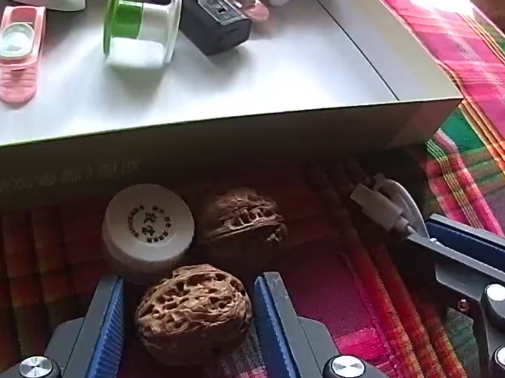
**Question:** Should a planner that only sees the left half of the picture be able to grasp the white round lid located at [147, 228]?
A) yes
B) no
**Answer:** A

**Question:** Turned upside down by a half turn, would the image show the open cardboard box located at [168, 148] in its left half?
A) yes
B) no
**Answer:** B

